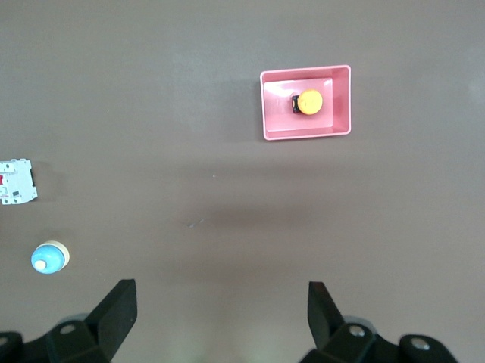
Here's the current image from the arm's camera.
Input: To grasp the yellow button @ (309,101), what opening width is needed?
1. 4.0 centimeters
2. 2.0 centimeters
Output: 1
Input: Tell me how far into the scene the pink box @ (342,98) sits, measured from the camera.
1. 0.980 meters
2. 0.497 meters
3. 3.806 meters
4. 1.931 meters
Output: 2
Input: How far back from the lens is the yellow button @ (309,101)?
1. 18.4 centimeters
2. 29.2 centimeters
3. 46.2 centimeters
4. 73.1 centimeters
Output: 3
